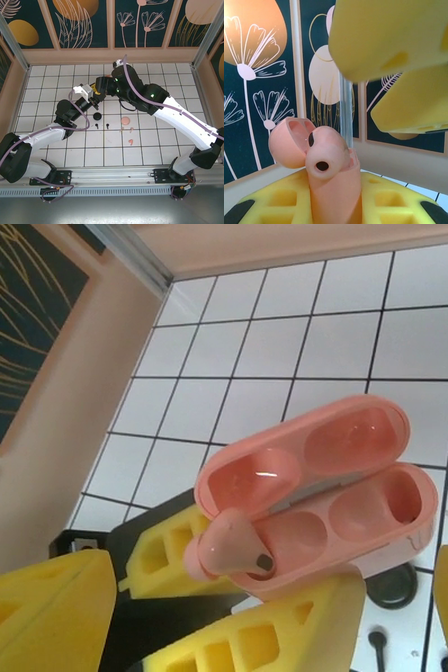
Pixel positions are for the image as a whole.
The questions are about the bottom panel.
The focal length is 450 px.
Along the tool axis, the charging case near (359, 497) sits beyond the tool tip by 1.2 inches.
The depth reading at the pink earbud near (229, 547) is 4.3 inches.
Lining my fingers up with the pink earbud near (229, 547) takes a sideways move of 0.4 inches left.
